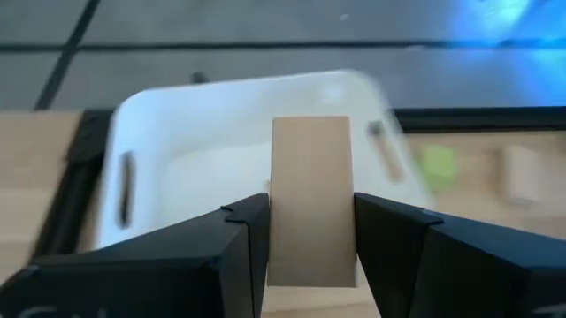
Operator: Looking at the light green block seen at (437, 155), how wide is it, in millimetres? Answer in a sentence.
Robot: The physical width of the light green block seen at (437, 155) comes out to 32 millimeters.
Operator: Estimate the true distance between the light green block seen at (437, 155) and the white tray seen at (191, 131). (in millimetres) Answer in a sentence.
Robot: The light green block seen at (437, 155) and the white tray seen at (191, 131) sit about 224 millimeters from each other.
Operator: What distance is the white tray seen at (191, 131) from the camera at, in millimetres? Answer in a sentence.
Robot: In this image, the depth of the white tray seen at (191, 131) is roughly 253 millimeters.
